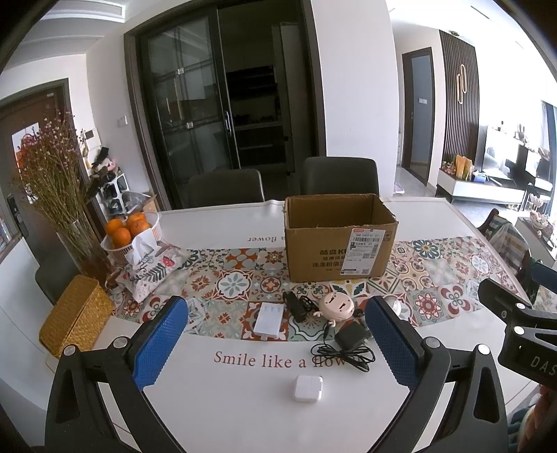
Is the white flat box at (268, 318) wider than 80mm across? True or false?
False
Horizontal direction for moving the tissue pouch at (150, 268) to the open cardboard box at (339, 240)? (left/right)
right
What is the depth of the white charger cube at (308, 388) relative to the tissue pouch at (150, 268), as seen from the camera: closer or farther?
closer
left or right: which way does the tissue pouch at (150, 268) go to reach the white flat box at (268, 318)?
right
